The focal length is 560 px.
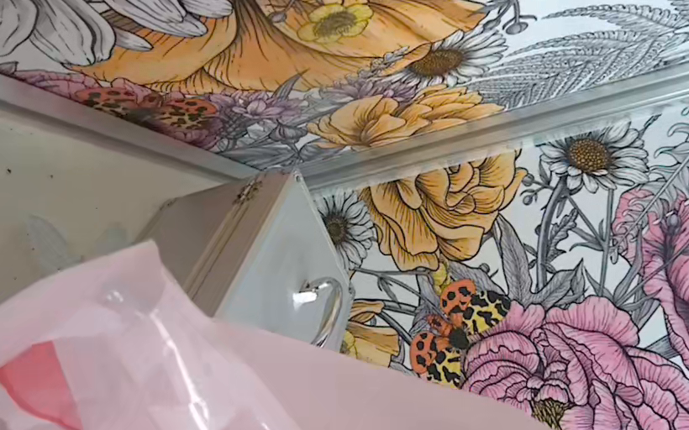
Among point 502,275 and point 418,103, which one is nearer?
point 418,103

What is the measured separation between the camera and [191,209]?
0.548 m

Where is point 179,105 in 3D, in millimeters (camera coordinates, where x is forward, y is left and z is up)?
(581, 171, 107)

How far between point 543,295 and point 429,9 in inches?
15.91

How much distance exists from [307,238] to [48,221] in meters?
0.220

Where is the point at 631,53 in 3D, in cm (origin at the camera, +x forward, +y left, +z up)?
(61.5, -31.4, 16.7)

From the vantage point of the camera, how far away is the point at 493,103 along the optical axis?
0.704 meters

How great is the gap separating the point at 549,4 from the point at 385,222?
397mm

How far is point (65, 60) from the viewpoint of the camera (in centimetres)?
46.5

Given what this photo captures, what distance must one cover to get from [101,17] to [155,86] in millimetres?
120

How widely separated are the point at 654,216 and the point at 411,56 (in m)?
0.366

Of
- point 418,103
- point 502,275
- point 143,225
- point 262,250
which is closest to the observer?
point 262,250

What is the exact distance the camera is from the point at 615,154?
27.80 inches

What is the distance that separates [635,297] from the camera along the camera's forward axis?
2.233 feet

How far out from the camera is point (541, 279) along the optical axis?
2.384 ft

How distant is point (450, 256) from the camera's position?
0.779 m

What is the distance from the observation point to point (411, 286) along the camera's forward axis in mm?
796

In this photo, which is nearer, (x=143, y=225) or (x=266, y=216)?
(x=266, y=216)

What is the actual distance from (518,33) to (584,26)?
69 mm

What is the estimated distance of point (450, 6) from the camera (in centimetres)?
47.2

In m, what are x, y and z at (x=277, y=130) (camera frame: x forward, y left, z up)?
(0.683, 0.082, 0.097)

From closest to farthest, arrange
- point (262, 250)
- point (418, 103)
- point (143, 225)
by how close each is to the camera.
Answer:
point (262, 250), point (143, 225), point (418, 103)

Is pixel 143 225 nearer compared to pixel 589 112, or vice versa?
pixel 143 225
